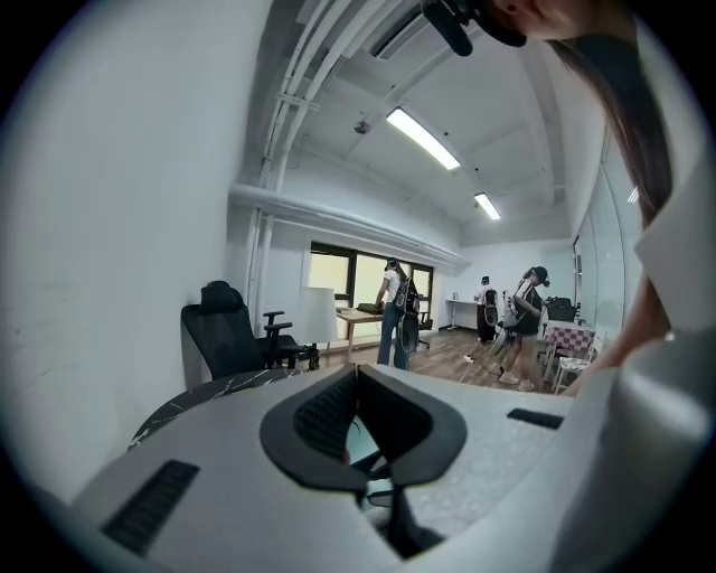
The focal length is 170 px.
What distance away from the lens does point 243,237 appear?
197.0 cm

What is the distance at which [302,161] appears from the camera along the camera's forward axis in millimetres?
2236

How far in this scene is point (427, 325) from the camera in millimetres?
4062

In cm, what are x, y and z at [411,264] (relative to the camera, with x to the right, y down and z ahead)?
(141.6, -50.9, 418.4)

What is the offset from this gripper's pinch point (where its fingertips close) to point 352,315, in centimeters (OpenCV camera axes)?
(-5.0, 36.5, 215.1)

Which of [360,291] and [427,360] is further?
[360,291]

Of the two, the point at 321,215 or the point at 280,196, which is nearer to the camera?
the point at 280,196

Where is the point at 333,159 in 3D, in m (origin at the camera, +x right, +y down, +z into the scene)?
(-0.386, -2.191, 2.534)

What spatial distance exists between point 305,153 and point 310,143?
235 mm

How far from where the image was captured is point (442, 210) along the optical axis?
166.49 inches

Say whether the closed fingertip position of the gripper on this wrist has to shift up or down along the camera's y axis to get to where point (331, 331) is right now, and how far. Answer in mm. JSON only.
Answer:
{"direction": "down", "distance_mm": 101}

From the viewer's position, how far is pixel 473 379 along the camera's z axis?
1809 mm

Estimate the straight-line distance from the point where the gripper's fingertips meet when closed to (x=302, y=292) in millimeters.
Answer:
455

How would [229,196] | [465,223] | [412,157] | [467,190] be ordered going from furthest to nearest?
[465,223]
[467,190]
[412,157]
[229,196]

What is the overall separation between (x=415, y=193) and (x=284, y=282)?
349.8 centimetres

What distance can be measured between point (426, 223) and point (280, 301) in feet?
12.221

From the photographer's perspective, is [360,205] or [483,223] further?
[483,223]

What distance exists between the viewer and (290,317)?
2433 mm

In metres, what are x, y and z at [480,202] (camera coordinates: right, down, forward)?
(2.441, -1.621, 2.663)

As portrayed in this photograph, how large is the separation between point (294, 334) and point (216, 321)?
1.586m

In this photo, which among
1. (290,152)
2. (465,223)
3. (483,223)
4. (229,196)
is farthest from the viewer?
(465,223)

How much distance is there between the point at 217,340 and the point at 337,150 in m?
3.211

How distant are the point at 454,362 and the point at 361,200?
324.3 centimetres

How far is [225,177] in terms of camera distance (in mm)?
1173

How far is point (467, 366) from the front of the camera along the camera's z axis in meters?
2.218

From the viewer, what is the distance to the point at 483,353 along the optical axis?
266.1cm

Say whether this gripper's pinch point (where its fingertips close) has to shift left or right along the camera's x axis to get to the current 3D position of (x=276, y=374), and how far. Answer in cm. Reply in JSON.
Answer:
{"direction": "left", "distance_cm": 34.6}
